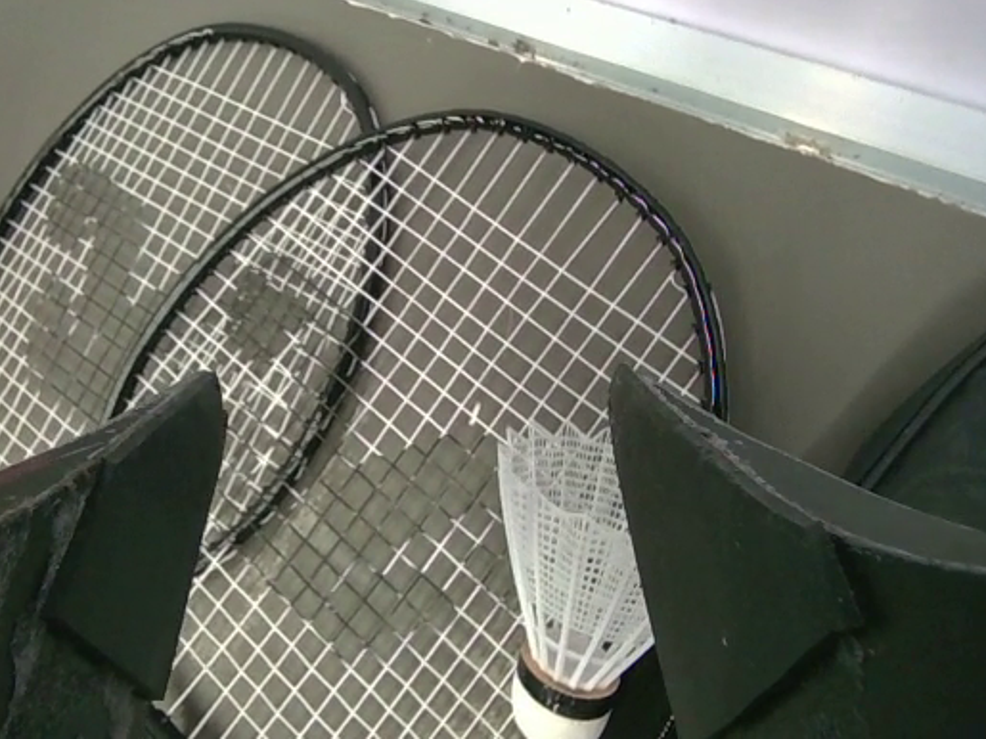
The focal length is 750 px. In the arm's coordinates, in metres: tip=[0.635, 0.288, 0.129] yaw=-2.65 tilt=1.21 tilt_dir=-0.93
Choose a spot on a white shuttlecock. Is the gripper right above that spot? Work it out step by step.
White shuttlecock: pixel (561, 500)
Going straight down, the gripper lands at: (517, 431)
Gap right in the picture ~ 0.017 m
Gap up in the picture ~ -0.021 m
Picture right, in the arm's axes = (cos(yaw), sin(yaw)) = (cos(-2.65), sin(-2.65)) = (-0.882, -0.472)
Picture up, in the arm's axes = (-sin(yaw), cos(yaw)) = (0.472, -0.882)
Move = gap right * picture right + gap up * picture up = 0.017 * (-0.882, -0.472) + (-0.021) * (0.472, -0.882) = (-0.025, 0.010) m
Target = tip + move = (0.635, 0.288) + (-0.025, 0.010) = (0.610, 0.298) m
Length of the move = sqrt((-0.025)**2 + 0.010**2) = 0.027 m
Lined up (within 0.02 m)? 0.027 >= 0.02, so no
